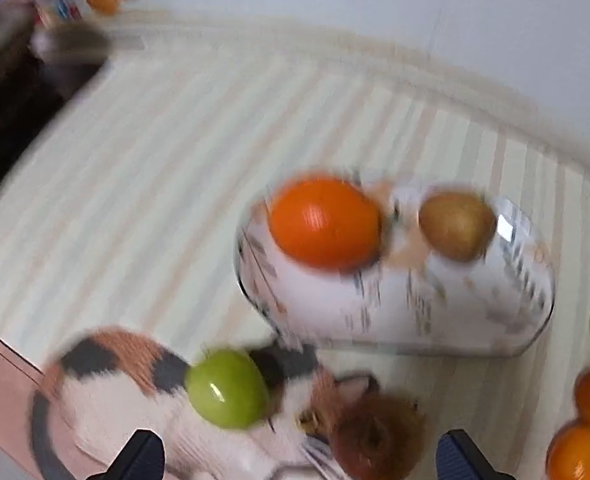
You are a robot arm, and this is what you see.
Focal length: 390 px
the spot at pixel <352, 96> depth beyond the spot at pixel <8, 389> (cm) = 18
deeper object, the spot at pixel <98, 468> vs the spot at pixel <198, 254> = spot at pixel <198, 254>
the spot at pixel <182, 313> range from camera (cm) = 31
